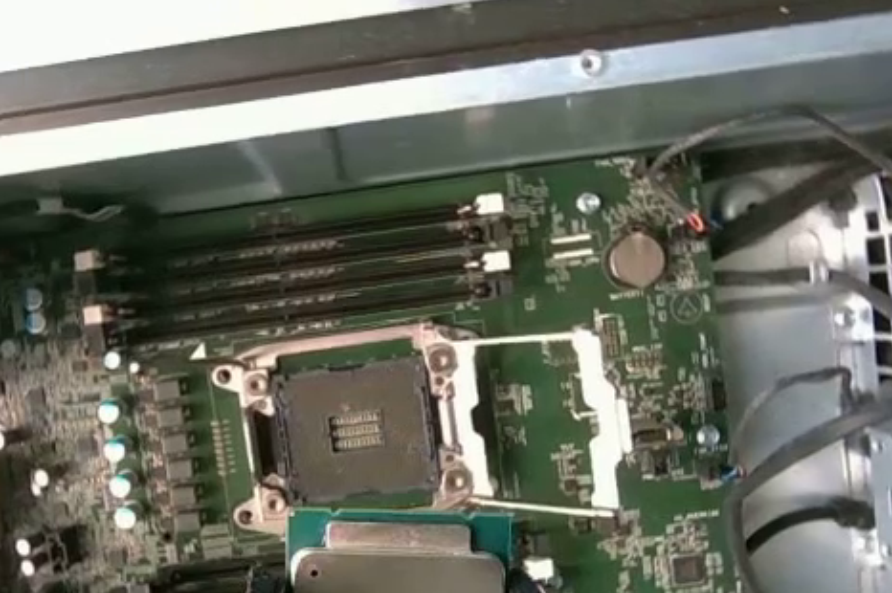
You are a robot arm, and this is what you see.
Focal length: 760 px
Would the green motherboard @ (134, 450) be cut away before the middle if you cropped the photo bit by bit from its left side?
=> Yes.
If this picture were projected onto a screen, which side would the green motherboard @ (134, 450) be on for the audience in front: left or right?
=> Left.
